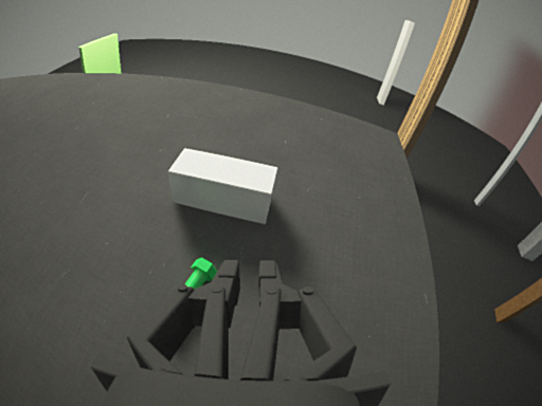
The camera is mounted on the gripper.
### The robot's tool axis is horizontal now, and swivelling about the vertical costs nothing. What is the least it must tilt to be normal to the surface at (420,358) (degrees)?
90°

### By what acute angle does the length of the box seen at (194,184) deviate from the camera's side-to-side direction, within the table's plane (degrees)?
9°

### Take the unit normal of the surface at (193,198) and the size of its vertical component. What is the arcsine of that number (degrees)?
0°

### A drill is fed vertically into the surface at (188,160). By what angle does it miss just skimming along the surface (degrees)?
90°

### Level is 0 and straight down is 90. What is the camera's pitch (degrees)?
47°

